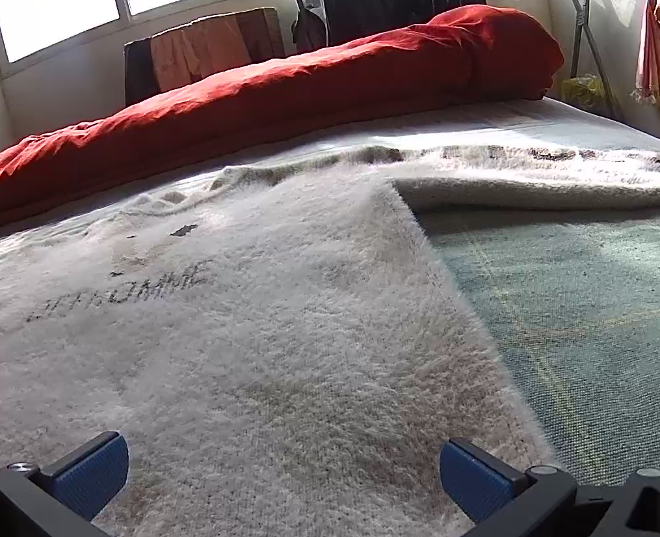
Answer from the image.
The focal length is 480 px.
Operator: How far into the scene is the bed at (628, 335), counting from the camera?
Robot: 207 mm.
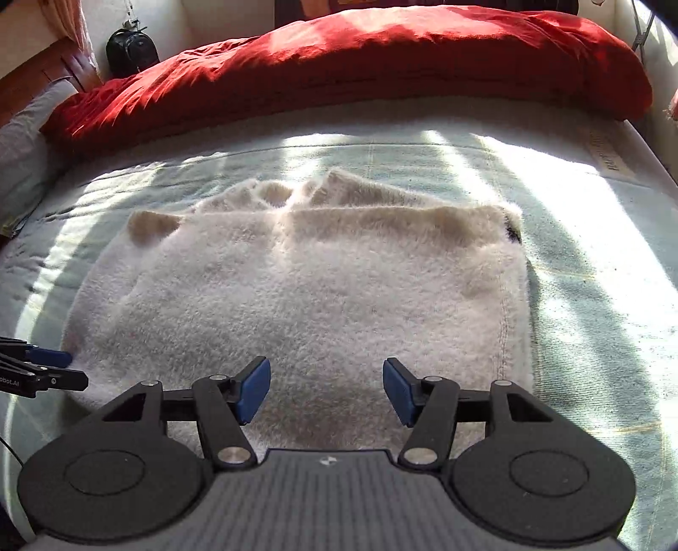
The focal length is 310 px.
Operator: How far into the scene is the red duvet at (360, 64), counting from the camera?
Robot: 462 mm.
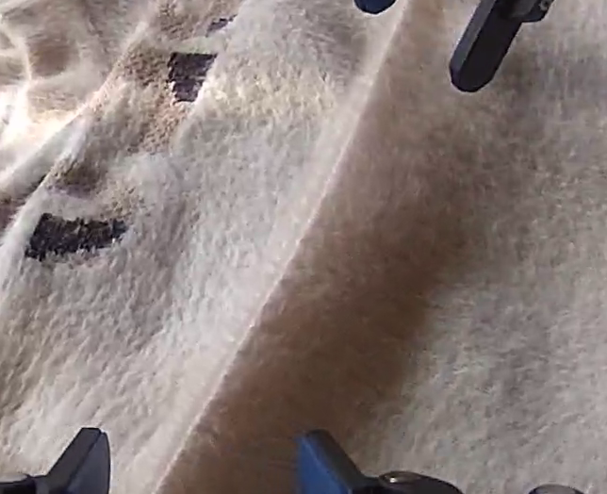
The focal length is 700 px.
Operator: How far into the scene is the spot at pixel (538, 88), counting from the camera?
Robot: 265 mm.
